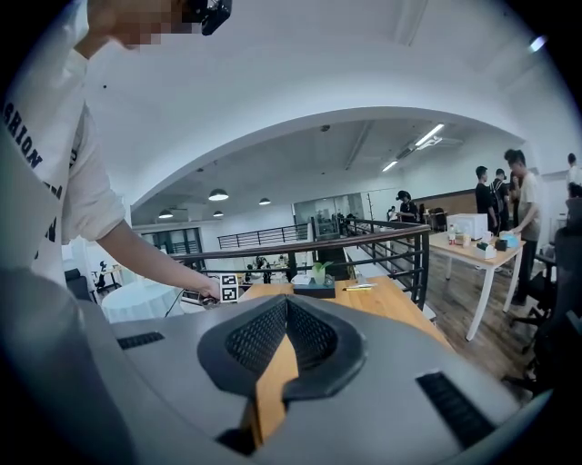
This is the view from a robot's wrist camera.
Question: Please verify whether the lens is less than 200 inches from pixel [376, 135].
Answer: yes

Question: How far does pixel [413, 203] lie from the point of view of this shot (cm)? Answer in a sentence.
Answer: From the lens, pixel [413, 203] is about 228.5 centimeters away.

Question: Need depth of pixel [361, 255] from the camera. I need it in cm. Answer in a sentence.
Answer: Pixel [361, 255] appears at a camera distance of 333.8 centimeters.

